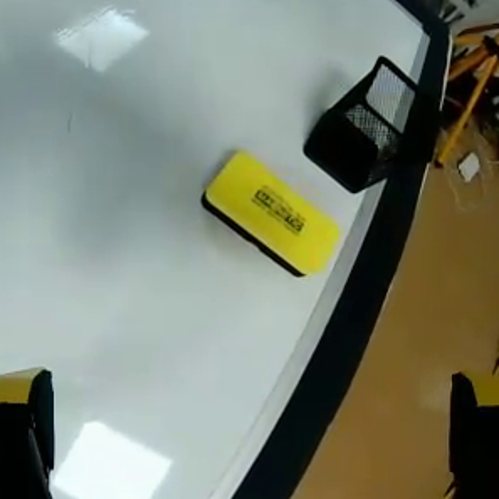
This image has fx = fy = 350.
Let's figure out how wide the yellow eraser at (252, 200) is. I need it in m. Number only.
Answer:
0.052
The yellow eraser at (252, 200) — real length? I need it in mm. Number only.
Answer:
109
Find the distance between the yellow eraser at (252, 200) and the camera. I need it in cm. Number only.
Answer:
27.0
